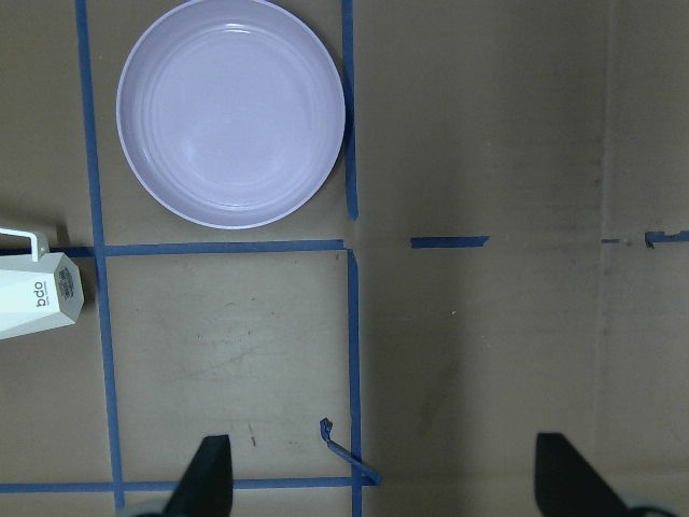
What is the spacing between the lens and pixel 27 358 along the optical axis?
19.12 inches

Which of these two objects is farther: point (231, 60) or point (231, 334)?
point (231, 334)

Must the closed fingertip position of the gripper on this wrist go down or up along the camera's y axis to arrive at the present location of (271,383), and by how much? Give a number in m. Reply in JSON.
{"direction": "down", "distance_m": 0.066}

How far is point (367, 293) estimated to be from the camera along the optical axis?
48.0 centimetres

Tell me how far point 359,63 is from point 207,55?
0.137 metres

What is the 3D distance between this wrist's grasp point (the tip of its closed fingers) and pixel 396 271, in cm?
32.2

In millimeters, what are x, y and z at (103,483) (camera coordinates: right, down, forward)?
(-248, 228, 502)

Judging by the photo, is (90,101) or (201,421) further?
(201,421)

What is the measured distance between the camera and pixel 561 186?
46.9cm

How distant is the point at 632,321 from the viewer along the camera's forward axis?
19.10 inches

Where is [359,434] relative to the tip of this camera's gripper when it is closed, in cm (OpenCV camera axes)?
(-0.2, 11.8, 33.7)

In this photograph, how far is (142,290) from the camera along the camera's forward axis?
478 mm

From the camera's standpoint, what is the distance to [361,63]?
45.3 centimetres

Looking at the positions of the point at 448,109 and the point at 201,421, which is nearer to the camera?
the point at 448,109

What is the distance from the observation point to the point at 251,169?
46.0 centimetres

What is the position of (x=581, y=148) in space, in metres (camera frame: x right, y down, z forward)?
(0.217, -0.102, 0.464)

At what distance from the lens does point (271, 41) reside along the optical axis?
0.444 m

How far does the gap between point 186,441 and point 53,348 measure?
158 mm

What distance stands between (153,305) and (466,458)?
0.345m

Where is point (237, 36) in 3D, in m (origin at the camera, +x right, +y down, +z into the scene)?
(-0.100, -0.198, 0.444)

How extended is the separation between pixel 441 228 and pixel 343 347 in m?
0.149

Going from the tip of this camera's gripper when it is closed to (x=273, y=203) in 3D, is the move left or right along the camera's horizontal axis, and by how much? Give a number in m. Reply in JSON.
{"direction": "left", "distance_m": 0.081}

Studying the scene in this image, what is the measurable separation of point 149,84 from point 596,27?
1.338 feet

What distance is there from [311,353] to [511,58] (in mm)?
334

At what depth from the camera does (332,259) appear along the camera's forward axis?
47.6 centimetres
